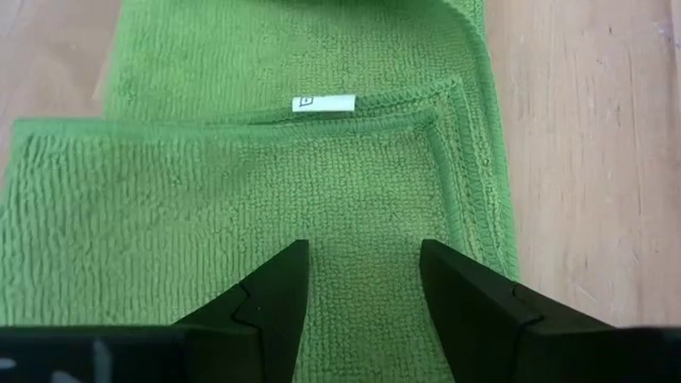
The difference in camera distance, the small white label @ column 324, row 103 minus pixel column 448, row 349, is 3 cm.
